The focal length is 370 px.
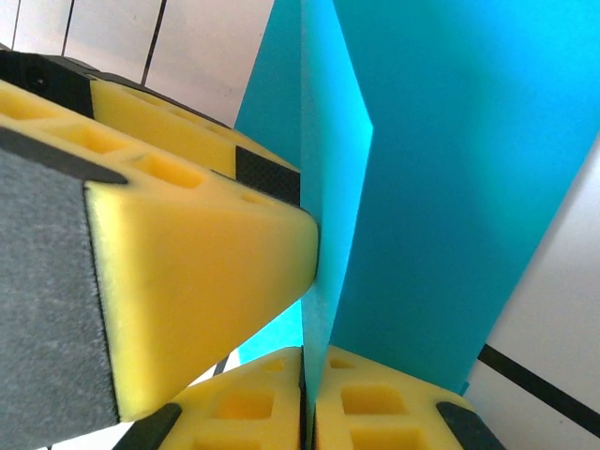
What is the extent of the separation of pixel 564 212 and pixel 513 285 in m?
0.02

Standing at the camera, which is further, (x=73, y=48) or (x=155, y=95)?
(x=73, y=48)

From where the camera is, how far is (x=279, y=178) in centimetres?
9.7

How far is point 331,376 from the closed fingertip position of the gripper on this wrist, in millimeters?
21

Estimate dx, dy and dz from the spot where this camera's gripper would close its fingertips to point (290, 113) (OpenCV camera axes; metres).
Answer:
(-0.005, -0.069, 0.019)

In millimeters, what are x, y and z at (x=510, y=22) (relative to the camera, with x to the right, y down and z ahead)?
(44, -43, 76)

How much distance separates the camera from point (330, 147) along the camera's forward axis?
66mm

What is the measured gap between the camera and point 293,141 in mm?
111

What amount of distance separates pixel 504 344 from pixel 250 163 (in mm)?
72

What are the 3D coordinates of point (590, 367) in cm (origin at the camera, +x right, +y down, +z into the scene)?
(5.4, 2.6, 6.8)

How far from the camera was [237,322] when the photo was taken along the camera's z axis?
2.39 inches

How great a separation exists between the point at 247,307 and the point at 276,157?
5.5 centimetres

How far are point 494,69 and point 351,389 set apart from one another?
0.07m

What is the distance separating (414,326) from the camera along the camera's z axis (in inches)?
3.48

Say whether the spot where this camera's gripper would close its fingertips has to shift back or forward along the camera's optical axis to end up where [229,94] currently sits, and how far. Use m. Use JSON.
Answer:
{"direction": "forward", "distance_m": 0.037}

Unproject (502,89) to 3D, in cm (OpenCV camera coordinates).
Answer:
(4.3, -2.9, 7.7)

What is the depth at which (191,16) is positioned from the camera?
0.14 meters

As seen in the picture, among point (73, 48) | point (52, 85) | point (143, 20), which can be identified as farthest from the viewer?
point (73, 48)

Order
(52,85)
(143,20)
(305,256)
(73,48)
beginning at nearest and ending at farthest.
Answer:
1. (305,256)
2. (52,85)
3. (143,20)
4. (73,48)

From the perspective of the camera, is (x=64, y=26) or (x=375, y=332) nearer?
(x=375, y=332)

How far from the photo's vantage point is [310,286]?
0.07m

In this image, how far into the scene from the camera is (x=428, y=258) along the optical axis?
0.09m

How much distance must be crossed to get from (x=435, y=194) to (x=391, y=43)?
40 mm

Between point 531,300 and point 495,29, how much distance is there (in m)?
0.06

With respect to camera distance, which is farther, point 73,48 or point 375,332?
point 73,48

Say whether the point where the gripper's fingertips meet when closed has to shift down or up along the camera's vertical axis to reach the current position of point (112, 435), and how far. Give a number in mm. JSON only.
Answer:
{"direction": "down", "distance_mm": 65}

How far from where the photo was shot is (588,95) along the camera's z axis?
0.224 feet
